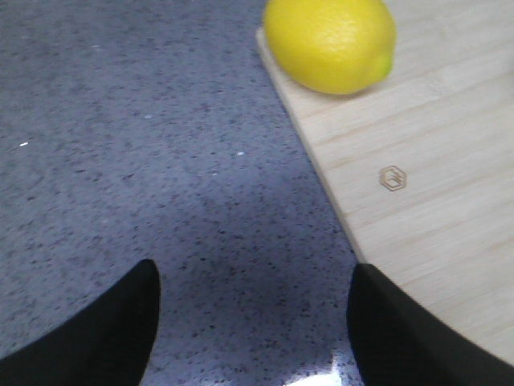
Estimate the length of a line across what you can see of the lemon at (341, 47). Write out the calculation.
Actual span ≈ 7.5 cm
Opposite edges: (269, 47), (393, 47)
Span in pixels = 393 − 269 = 124 px
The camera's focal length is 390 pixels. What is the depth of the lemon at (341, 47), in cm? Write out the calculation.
Depth = focal length × actual span / span in pixels = 390 × 7.5 / 124 = 23.6 cm
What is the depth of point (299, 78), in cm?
24.9
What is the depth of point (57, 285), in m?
0.25
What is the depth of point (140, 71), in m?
0.30
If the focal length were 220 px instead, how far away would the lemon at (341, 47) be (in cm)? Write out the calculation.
Depth = focal length × actual span / span in pixels = 220 × 7.5 / 124 = 13.3 cm
